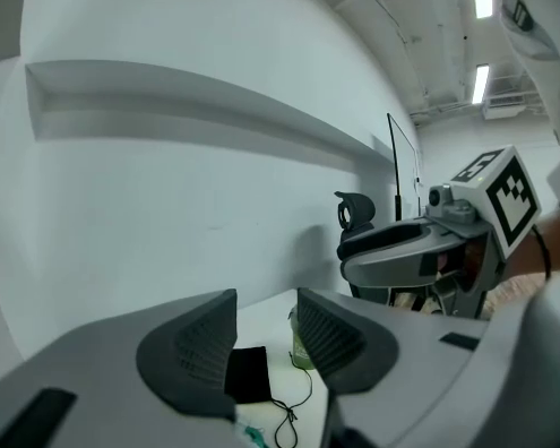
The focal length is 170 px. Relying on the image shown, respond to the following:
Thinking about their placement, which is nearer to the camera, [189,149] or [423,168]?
[189,149]

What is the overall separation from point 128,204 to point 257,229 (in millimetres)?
451

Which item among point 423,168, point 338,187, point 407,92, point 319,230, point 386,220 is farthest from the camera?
point 423,168

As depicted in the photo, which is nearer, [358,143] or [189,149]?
[189,149]

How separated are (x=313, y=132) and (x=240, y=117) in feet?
1.316

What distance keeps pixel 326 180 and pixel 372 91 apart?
119.1cm

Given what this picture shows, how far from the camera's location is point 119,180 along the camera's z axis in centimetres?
35.3

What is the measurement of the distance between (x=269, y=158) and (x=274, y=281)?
52.8cm

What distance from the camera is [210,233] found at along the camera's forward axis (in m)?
0.549

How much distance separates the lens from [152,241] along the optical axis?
428 millimetres

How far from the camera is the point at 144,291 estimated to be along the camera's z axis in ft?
1.338

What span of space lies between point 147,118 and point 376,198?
1745 mm

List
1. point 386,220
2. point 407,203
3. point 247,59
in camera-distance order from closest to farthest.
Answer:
point 247,59, point 407,203, point 386,220

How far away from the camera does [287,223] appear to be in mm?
772

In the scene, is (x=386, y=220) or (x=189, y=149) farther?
(x=386, y=220)

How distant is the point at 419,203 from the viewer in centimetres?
169.5

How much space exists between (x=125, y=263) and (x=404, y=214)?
4.869 ft

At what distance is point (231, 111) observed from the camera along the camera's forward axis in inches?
21.52

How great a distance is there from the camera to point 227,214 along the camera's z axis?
23.12 inches

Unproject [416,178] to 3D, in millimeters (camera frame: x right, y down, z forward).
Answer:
(1502, -463, 1560)

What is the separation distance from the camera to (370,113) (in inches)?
44.05

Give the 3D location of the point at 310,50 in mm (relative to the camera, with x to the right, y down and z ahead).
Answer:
(181, -910, 636)

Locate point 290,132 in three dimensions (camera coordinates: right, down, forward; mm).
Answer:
(54, -444, 763)
